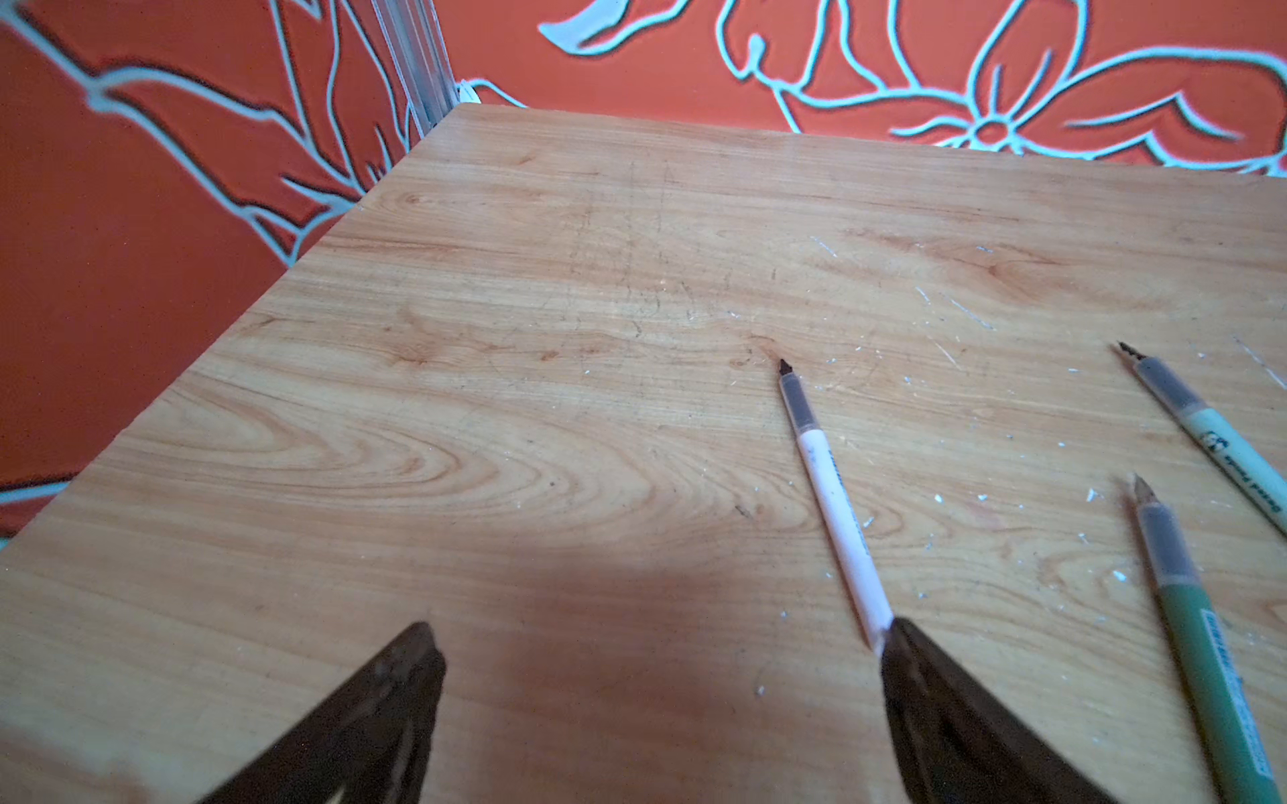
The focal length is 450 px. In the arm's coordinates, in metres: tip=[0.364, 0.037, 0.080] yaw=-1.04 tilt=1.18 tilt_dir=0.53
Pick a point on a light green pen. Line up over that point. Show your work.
Light green pen: at (1190, 634)
Where the gripper would land: (653, 702)
Error right in the image ~ 0.180 m
Error up in the image ~ 0.014 m
Image right, in the arm's axes = (cos(yaw), sin(yaw)) = (cos(-1.04), sin(-1.04)) = (0.506, -0.862)
Image up, in the arm's axes = (-sin(yaw), cos(yaw)) = (0.862, 0.506)
Move = error right * image right + error up * image up = 0.180 * (0.506, -0.862) + 0.014 * (0.862, 0.506) = (0.103, -0.148) m
Target = tip + move = (0.364, 0.037) + (0.103, -0.148) = (0.467, -0.111) m
Length of the move = sqrt(0.103**2 + (-0.148)**2) = 0.180 m
Lined up before the move (within 0.02 m)? 0.180 >= 0.02, so no
